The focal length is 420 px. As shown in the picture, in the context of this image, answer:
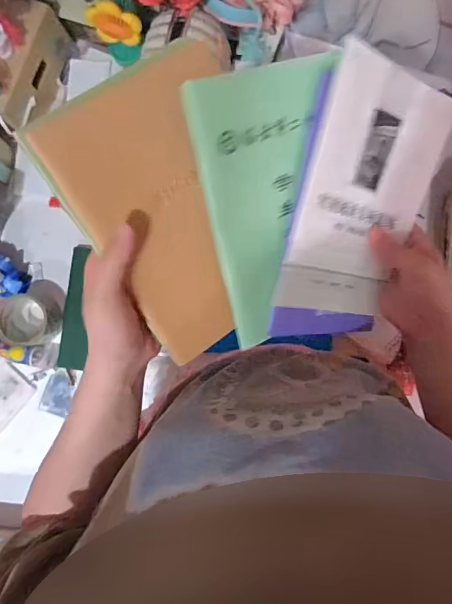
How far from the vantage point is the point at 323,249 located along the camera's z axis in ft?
1.19

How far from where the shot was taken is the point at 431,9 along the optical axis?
1.932 feet

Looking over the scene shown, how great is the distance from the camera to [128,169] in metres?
0.30

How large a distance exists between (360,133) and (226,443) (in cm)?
26.5

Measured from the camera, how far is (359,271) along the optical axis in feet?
1.29

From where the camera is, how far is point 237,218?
0.33 m

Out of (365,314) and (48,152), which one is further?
(365,314)

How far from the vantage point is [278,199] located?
340mm

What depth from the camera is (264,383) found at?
38.7cm

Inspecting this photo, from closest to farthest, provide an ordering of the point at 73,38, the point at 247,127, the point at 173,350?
the point at 247,127
the point at 173,350
the point at 73,38

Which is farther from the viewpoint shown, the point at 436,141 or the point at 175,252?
the point at 436,141

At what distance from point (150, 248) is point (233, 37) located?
1.906 feet

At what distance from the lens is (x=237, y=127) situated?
0.30 m

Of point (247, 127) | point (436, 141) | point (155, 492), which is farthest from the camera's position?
point (436, 141)

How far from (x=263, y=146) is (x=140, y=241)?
118 mm

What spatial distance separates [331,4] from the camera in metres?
0.64

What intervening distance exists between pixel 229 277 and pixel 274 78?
5.89 inches

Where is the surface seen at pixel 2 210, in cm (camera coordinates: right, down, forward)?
(-39.6, -16.3, 74.7)

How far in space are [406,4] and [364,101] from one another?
1.304ft

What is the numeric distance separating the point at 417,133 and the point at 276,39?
1.479 feet

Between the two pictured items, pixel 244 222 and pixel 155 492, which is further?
pixel 244 222

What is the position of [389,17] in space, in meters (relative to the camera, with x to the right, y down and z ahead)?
(0.245, -0.425, 0.623)

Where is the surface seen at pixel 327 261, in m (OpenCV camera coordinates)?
(0.090, -0.036, 0.370)
